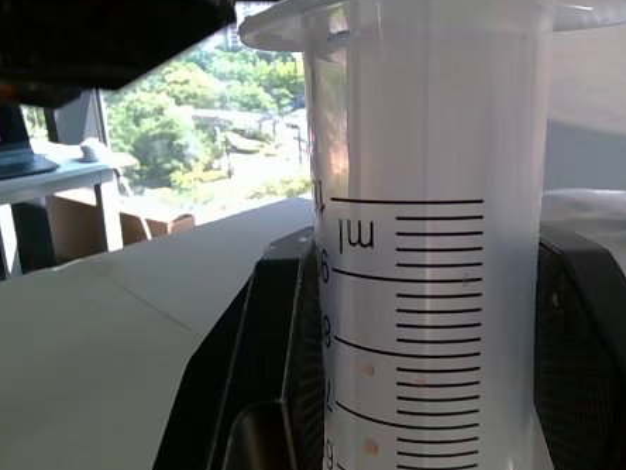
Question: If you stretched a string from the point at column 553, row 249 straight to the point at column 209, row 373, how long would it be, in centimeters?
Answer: 5.2

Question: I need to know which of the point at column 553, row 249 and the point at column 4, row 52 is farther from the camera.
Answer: point at column 4, row 52

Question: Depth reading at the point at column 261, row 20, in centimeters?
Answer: 8.4

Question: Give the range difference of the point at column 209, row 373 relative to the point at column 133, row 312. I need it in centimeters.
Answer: -45.9

